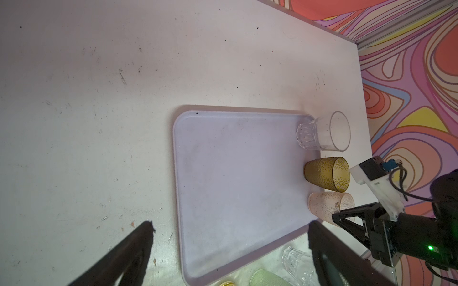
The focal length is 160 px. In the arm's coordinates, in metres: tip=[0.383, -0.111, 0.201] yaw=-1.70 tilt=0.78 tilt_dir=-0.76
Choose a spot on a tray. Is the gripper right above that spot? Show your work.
Tray: pixel (244, 190)
Going straight down, the gripper lands at: (170, 189)
Gap right in the picture ≈ 0.140 m
Gap up in the picture ≈ -0.011 m
Picture right, in the arm's axes = (cos(yaw), sin(yaw)) = (cos(-1.70), sin(-1.70)) = (-0.129, -0.992)
Picture up, in the arm's axes = (-sin(yaw), cos(yaw)) = (0.992, -0.129)
Move = gap right * picture right + gap up * picture up = 0.140 * (-0.129, -0.992) + (-0.011) * (0.992, -0.129) = (-0.029, -0.137) m
Target = tip + move = (0.383, -0.111) + (-0.029, -0.137) = (0.354, -0.248) m
Distance to move = sqrt((-0.029)^2 + (-0.137)^2) = 0.140 m
Lined up (within 0.02 m)? 0.140 >= 0.02, so no
